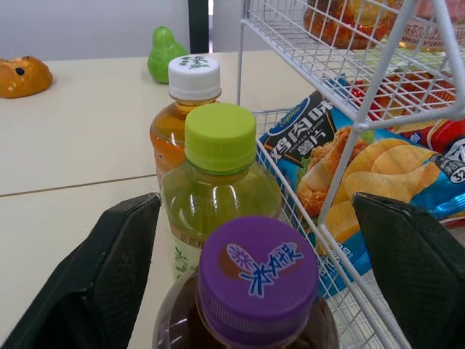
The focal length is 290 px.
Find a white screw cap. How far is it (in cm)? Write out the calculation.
Position in the image: (194, 73)
Edge pixels: (168, 78), (219, 76)
Apparent span = √((219 - 168)² + (78 - 76)²) = 51 px
Real span ≈ 2.9 cm
Depth = focal length × real span / apparent span = 290 × 2.9 / 51 = 16.5 cm
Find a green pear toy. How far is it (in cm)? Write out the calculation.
Position in the image: (167, 49)
Edge pixels: (150, 72), (174, 37)
Apparent span = √((174 - 150)² + (72 - 37)²) = 42 px
Real span ≈ 7.0 cm
Depth = focal length × real span / apparent span = 290 × 7.0 / 42 = 48.3 cm
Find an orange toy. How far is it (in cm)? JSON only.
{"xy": [25, 76], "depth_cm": 43.2}
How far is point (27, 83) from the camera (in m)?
0.436
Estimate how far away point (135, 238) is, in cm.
7.7
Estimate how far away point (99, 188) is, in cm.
29.9
